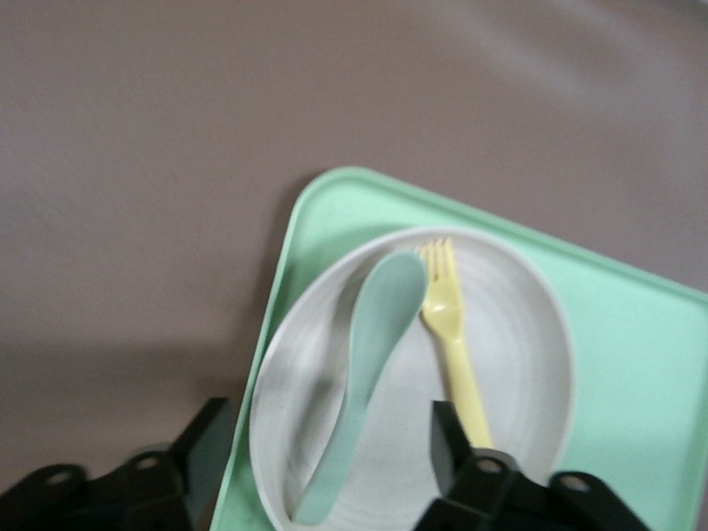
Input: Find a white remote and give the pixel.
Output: white remote not found
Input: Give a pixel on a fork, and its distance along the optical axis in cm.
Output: (454, 343), 25.1 cm
